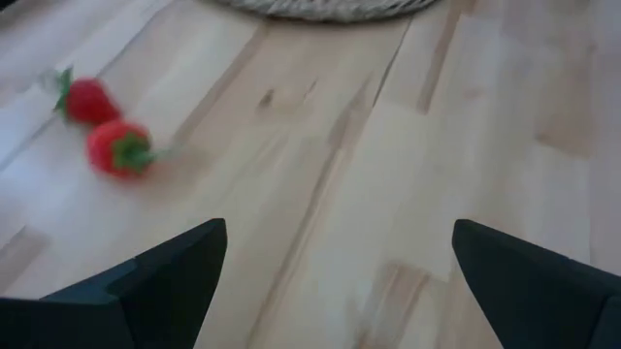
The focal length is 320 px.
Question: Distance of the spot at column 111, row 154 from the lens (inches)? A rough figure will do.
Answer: Roughly 8 in from the viewpoint.

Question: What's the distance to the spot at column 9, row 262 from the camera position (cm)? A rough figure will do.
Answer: 19 cm or so.

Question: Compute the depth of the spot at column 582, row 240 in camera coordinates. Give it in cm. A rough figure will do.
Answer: The spot at column 582, row 240 sits about 21 cm away.

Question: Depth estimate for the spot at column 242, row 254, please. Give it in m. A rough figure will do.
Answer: It's 0.20 m away.

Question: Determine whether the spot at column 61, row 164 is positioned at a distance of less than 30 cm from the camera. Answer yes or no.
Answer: Yes.

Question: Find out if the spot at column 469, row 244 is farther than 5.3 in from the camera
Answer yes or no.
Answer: No.

